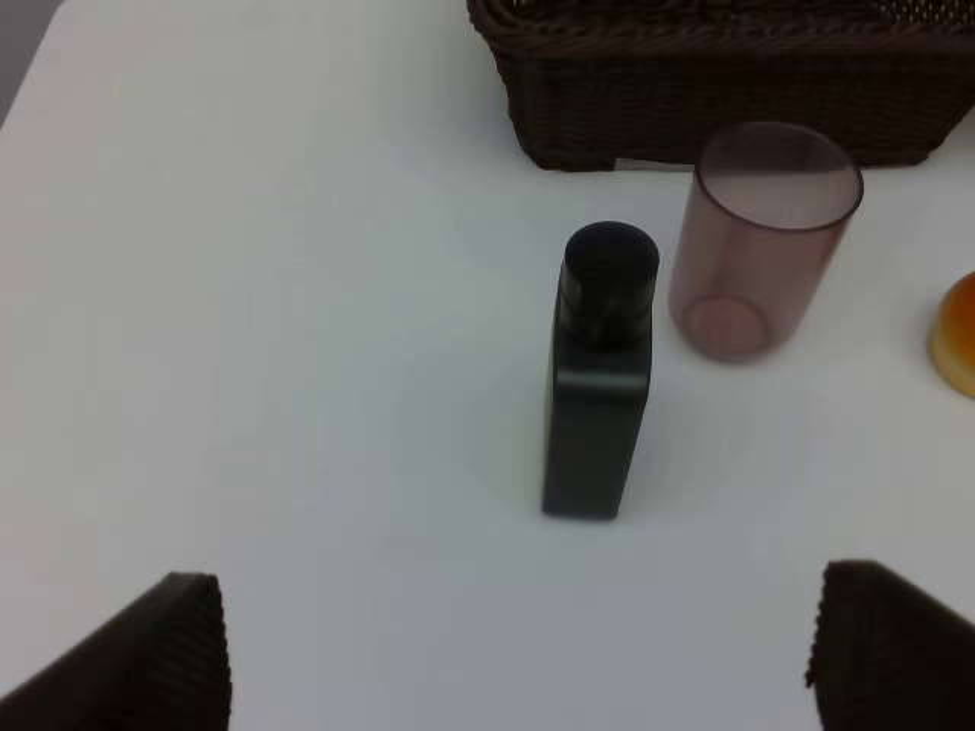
Q: Keeping the dark pump bottle at <604, 303> visible while masking the mauve cup, from which side of the image should a card slide in: left or right? Answer in JSON.
A: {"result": "right"}
Q: Is the gripper's right side, from the camera's view, the side facing the mauve cup? Answer in JSON.
A: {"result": "yes"}
